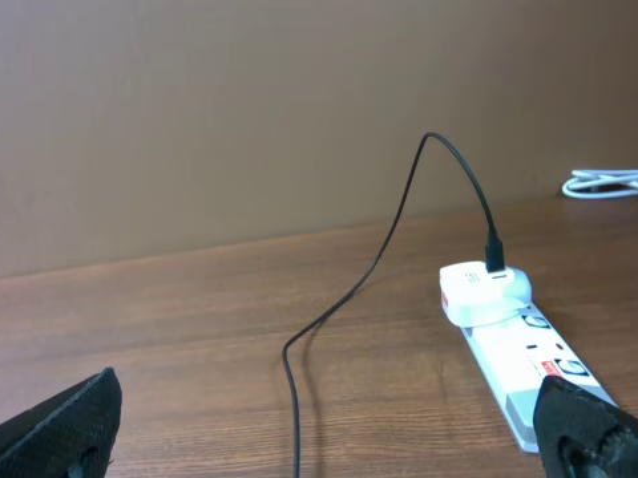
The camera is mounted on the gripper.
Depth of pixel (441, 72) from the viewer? 53.7cm.
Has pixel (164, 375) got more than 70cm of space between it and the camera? No.
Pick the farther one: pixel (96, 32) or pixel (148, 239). Pixel (148, 239).
